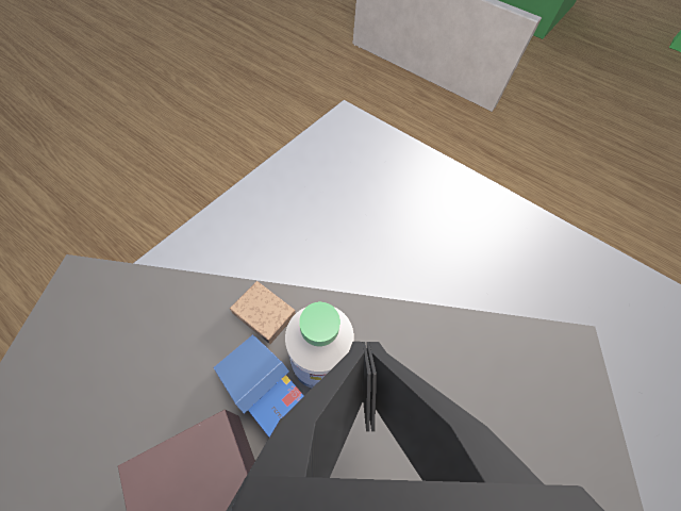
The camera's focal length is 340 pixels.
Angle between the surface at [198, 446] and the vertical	90°
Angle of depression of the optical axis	60°
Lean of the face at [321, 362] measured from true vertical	32°
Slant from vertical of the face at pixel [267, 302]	90°
